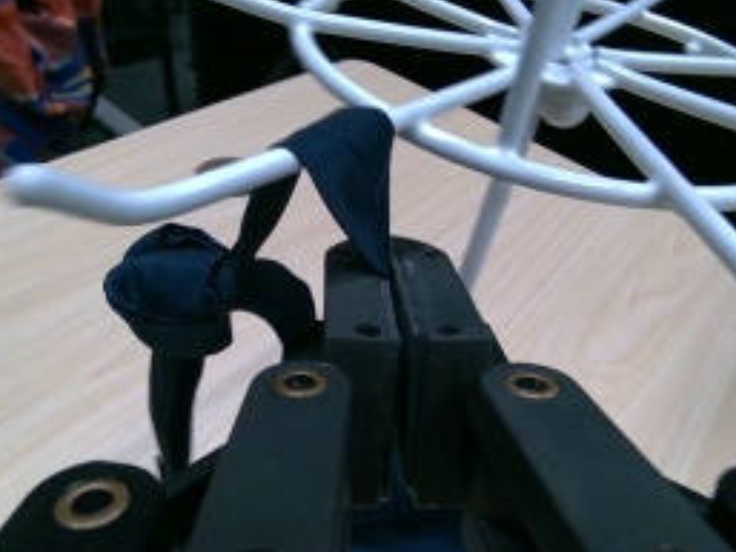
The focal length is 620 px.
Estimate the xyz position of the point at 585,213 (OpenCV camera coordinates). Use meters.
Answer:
(0.163, -0.047, 0.477)

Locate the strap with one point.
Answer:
[181, 290]

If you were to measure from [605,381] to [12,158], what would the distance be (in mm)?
888

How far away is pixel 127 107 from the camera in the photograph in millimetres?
1662

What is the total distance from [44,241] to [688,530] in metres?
0.37

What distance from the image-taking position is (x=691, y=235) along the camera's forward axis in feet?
1.58

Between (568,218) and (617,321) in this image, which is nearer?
(617,321)

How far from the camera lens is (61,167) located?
406 mm

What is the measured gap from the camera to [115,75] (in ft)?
5.88

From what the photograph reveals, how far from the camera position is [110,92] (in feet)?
5.58

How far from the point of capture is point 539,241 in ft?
1.44

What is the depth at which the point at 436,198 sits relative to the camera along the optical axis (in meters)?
0.46

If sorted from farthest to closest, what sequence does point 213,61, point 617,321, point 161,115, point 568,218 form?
1. point 161,115
2. point 213,61
3. point 568,218
4. point 617,321

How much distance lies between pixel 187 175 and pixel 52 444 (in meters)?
0.22

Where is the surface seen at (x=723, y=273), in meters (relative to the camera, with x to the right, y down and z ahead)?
(0.253, -0.002, 0.454)

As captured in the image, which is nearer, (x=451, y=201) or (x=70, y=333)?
(x=70, y=333)

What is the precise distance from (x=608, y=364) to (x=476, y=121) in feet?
0.93

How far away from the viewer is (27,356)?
0.29 meters
